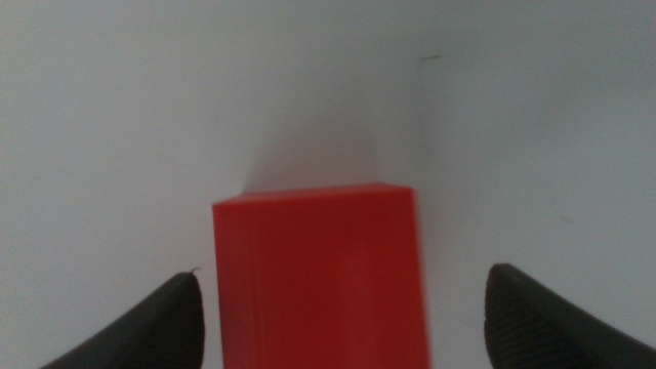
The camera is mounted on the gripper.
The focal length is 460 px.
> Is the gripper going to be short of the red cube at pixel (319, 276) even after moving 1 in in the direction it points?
No
